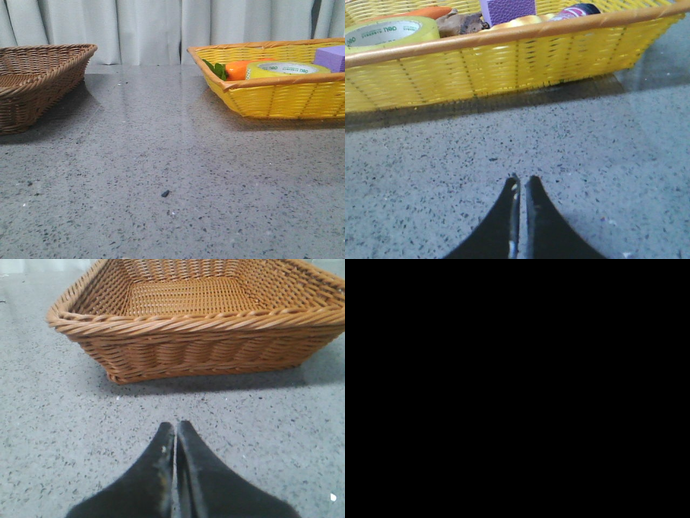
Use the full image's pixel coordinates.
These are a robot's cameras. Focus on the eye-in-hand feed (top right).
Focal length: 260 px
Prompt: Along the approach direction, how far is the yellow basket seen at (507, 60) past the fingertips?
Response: 11.5 cm.

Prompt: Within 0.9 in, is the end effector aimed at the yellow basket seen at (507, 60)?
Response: No.

